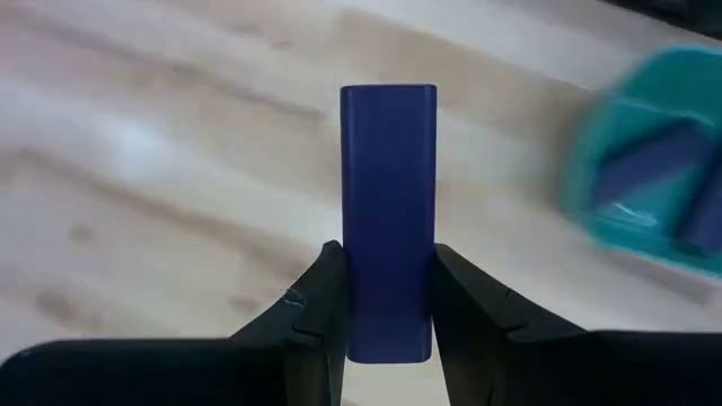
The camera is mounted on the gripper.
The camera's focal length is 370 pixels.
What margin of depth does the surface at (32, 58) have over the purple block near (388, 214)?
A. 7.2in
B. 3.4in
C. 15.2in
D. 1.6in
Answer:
A
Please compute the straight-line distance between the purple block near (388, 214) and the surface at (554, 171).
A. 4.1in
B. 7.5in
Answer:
B
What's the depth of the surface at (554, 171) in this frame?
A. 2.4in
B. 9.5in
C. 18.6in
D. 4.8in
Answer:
B
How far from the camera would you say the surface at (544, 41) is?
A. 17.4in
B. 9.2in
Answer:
B
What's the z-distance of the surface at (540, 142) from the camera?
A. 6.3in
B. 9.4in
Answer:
B
